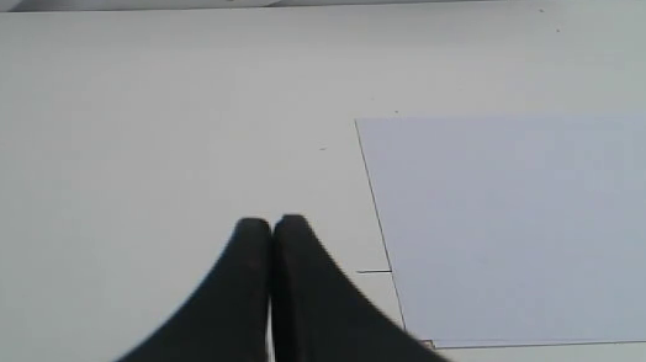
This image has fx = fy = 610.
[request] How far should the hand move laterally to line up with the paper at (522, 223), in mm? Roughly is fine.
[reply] right by 162
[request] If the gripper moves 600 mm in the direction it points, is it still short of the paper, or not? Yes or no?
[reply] No
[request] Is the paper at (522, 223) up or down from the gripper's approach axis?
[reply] down
